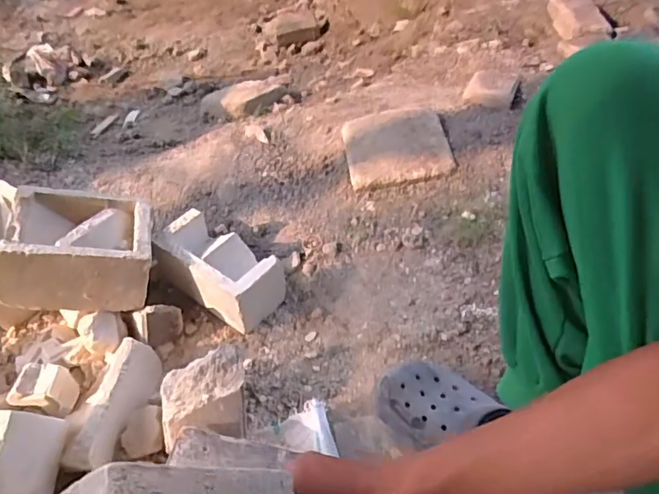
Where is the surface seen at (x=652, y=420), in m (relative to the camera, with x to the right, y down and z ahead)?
(0.206, 0.111, 0.325)

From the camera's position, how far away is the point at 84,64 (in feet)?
5.877

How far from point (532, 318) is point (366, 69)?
1.253 m

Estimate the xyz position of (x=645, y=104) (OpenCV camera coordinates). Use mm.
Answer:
(223, -101, 361)

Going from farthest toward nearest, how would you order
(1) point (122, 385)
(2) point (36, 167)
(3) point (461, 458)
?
(2) point (36, 167) → (1) point (122, 385) → (3) point (461, 458)

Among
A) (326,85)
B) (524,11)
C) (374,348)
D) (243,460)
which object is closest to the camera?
(243,460)

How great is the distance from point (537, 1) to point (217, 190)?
43.52 inches

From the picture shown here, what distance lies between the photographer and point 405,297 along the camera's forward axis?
82.1 cm

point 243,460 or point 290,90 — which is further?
point 290,90

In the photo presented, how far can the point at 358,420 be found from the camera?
27.39 inches

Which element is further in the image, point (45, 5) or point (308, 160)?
point (45, 5)

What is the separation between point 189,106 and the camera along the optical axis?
1610 millimetres

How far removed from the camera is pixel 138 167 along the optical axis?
1096 millimetres

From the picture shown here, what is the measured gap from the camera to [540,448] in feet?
1.173

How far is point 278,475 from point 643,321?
0.952ft

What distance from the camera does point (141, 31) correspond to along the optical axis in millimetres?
2130

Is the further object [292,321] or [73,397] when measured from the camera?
[292,321]

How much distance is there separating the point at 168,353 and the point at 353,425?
0.311 m

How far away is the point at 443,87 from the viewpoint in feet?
4.098

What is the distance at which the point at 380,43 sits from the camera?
1.646 m

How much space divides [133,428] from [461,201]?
64.7 centimetres

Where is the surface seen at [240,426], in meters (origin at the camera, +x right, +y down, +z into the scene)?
(-0.115, 0.232, 0.658)

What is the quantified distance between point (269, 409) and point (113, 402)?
205mm
